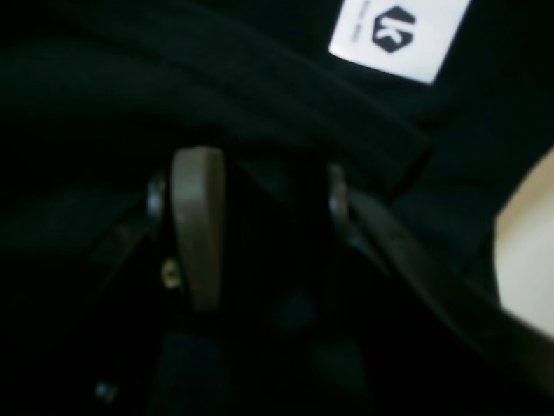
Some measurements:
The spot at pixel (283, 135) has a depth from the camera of 11.4 centimetres.
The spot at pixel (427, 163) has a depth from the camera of 12.0 centimetres.
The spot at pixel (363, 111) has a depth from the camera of 11.3 centimetres.
